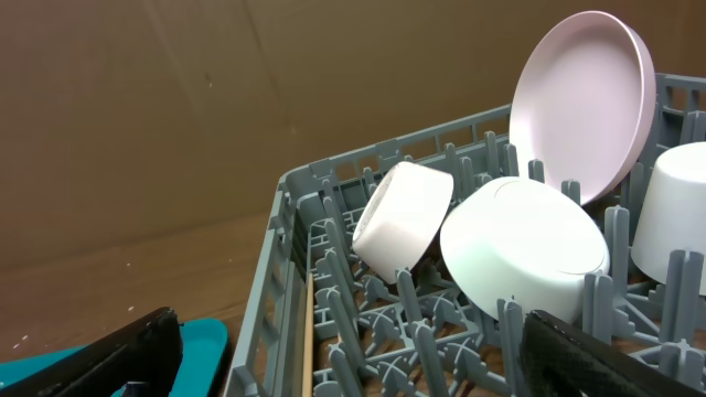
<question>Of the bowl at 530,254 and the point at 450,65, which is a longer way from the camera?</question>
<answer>The point at 450,65</answer>
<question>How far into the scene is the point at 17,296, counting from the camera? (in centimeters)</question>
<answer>~64.2 cm</answer>
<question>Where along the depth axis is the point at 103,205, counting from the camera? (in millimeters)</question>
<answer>~690 mm</answer>
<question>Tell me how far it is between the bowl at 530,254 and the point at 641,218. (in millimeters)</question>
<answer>~111 mm</answer>
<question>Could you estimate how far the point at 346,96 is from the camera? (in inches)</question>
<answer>~22.9 in</answer>
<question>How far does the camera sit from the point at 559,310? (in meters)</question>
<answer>~0.228 m</answer>
